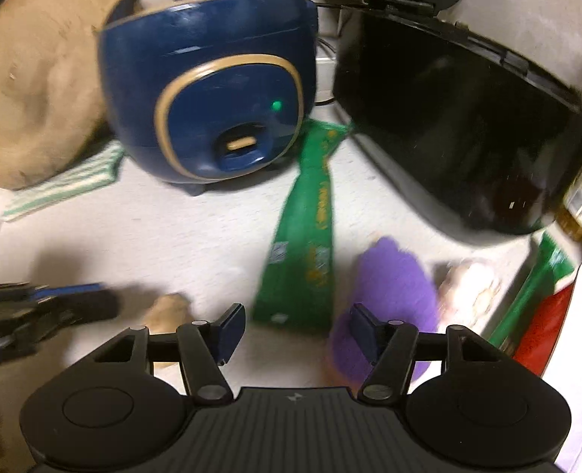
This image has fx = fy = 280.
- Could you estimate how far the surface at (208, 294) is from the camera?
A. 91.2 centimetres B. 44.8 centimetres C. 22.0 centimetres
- C
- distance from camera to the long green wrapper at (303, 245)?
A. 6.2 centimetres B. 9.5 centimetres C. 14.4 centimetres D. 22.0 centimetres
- D
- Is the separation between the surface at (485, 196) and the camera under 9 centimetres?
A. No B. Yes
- A
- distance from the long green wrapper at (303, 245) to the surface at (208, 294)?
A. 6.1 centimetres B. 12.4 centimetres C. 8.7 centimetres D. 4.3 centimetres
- C
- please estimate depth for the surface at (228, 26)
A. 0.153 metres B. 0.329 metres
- A
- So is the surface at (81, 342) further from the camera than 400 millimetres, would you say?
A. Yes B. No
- B
